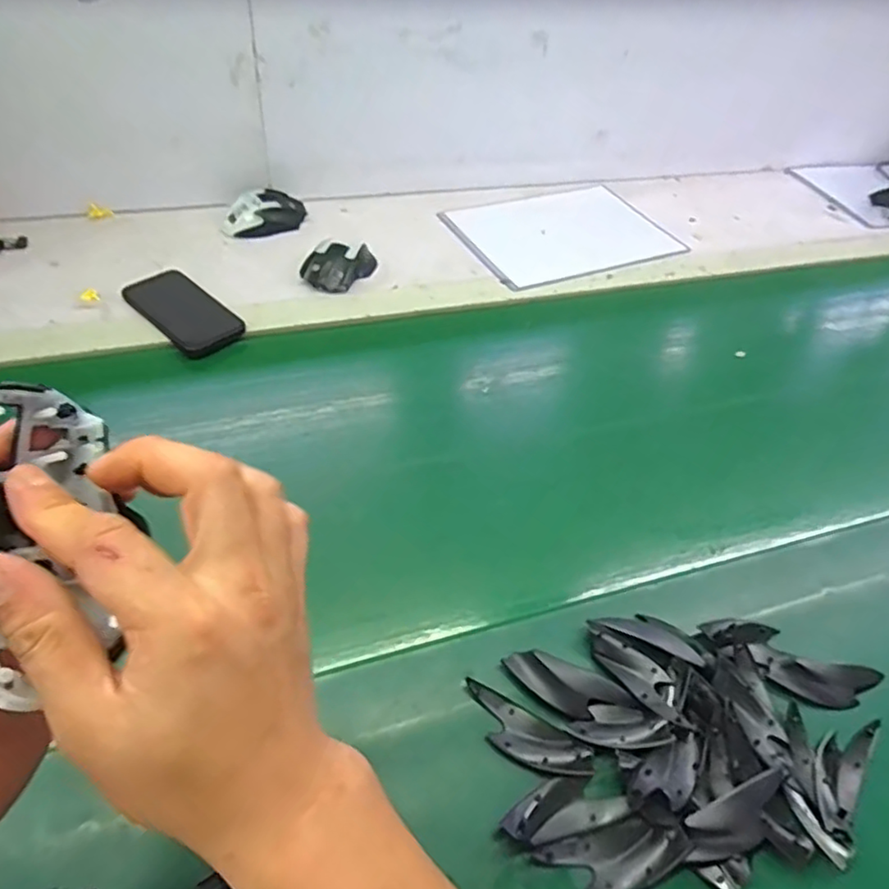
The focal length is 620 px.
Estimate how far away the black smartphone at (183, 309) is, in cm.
71.4
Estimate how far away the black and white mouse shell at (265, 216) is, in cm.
85.4
